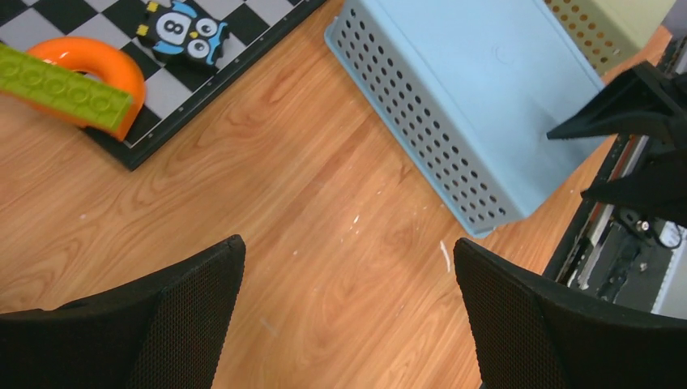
**What lateral offset separates the pale-blue perforated plastic container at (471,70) from the gripper's fingertips?**
Seen from the wrist camera, the pale-blue perforated plastic container is offset from the fingertips by 11 cm to the right.

**The chessboard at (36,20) closer than 10 cm to the fingertips? Answer yes or no.**
no

**Tell me the along-axis distance from the gripper's tips to the pale-blue perforated plastic container.**
Along where the gripper points, the separation between its tips and the pale-blue perforated plastic container is 22 cm.

